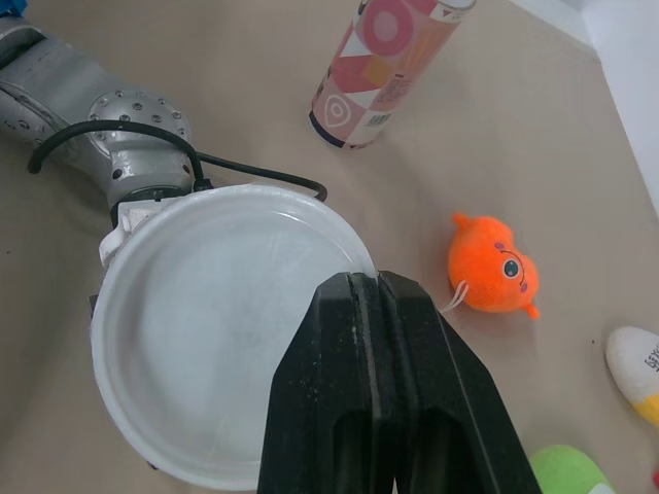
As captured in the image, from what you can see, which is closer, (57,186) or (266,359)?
(266,359)

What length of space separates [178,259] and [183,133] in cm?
17.2

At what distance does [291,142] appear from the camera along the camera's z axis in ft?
1.154

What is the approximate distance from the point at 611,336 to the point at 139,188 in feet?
1.543

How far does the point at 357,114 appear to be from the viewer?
32.0cm

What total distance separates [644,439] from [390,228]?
1.066ft

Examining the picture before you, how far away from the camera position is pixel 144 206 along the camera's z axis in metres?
0.205

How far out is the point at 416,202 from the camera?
38.4cm

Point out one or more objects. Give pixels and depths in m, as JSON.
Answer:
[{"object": "rim-pinched lid", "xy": [206, 340], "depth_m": 0.107}]

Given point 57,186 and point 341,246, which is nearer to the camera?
point 341,246

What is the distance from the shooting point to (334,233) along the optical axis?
106 mm

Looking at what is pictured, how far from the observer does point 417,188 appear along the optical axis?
0.393m

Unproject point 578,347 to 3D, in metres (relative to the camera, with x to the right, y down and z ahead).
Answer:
(0.248, 0.100, 0.400)

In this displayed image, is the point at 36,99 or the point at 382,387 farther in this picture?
the point at 36,99

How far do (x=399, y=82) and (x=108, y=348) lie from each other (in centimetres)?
25.9

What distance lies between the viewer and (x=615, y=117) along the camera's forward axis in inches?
26.55

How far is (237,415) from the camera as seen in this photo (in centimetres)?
10.4

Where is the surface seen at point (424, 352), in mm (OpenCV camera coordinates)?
(15, 17, 64)
